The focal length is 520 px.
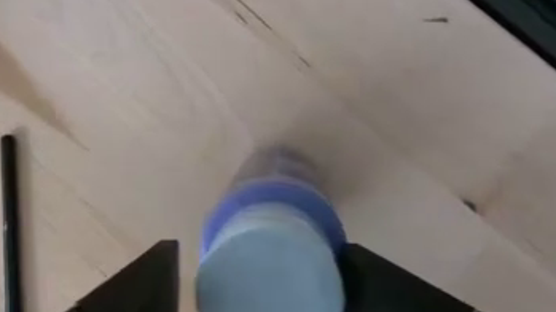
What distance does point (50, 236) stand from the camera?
0.197 m

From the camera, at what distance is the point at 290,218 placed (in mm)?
100

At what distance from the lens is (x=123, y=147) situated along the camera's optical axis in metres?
0.191

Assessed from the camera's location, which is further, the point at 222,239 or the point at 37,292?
the point at 37,292

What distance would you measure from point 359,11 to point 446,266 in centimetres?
9.7

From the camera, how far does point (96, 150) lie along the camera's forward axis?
0.191 meters

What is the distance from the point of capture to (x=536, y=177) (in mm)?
191

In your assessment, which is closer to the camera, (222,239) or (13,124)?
(222,239)

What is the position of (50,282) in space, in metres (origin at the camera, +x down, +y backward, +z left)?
(0.052, -0.200, 0.094)

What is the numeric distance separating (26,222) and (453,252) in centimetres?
16.5

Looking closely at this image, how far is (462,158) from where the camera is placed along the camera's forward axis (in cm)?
19.1

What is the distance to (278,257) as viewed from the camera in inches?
3.71

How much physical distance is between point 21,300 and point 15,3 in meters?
0.118

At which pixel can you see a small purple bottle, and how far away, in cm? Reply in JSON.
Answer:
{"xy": [268, 274], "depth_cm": 9.5}

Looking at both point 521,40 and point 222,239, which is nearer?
point 222,239

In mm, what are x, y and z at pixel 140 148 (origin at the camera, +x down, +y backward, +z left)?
(-3, -191, 52)

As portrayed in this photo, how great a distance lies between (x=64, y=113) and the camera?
18.9cm

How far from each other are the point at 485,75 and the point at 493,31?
0.048 ft
